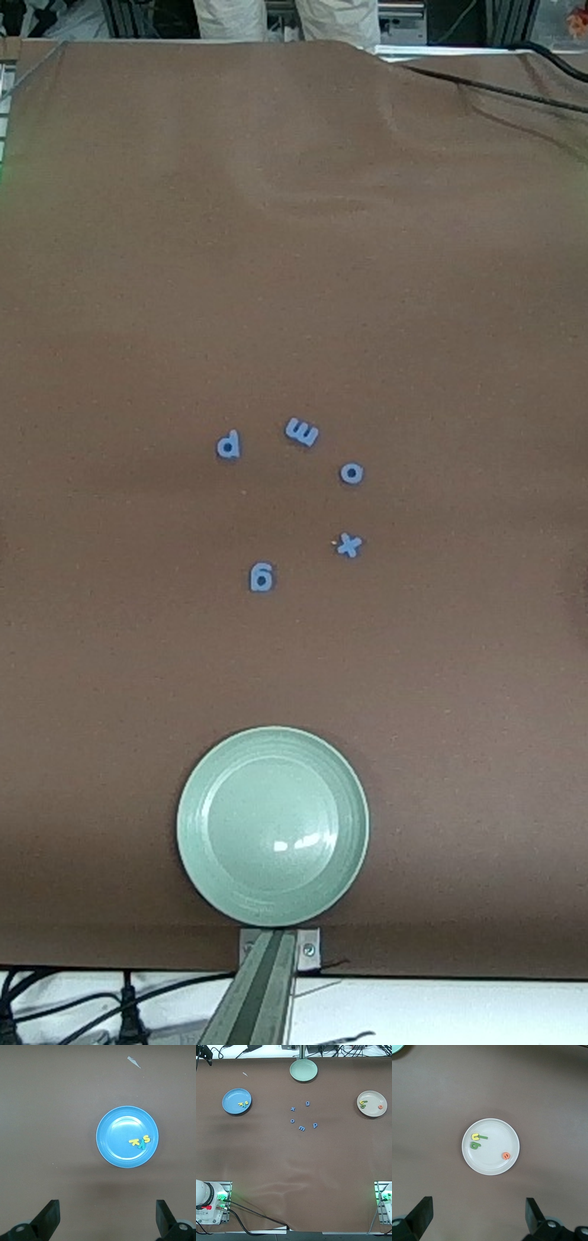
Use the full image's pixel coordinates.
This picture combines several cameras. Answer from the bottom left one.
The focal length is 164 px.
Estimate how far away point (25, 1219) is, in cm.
56.0
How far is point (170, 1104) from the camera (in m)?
0.54
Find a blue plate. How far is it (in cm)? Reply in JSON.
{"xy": [117, 1150], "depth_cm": 54.1}
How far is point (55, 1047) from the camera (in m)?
0.53
